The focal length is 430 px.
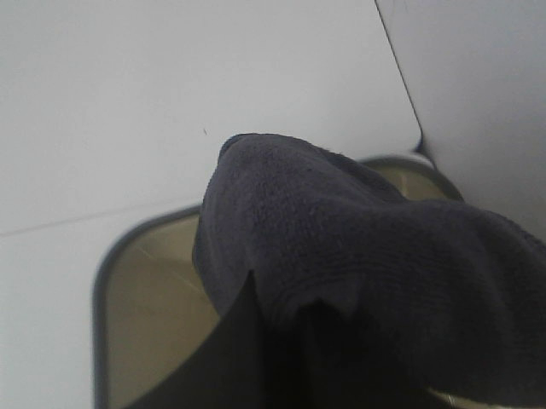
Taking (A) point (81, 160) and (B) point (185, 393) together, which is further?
(A) point (81, 160)

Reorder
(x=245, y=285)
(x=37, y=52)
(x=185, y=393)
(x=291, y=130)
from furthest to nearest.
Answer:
1. (x=37, y=52)
2. (x=291, y=130)
3. (x=245, y=285)
4. (x=185, y=393)

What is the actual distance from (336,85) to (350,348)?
1.776 ft

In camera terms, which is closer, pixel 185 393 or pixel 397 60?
pixel 185 393

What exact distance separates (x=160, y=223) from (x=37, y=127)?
339 mm

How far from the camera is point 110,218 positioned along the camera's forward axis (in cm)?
55.2

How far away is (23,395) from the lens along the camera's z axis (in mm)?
480

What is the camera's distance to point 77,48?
2.163 ft

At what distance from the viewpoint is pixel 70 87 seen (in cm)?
63.3

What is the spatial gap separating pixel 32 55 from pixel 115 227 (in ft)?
1.071

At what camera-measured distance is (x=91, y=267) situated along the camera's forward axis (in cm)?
52.8

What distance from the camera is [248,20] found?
64.8 cm

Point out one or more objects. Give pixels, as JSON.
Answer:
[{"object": "dark grey-blue folded towel", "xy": [358, 247]}]

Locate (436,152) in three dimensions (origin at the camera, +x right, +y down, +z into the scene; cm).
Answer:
(21.5, -4.9, 56.5)

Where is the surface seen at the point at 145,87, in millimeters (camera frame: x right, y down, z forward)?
(-185, -148, 620)

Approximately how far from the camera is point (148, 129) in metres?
0.592

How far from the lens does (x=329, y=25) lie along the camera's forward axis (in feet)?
2.061
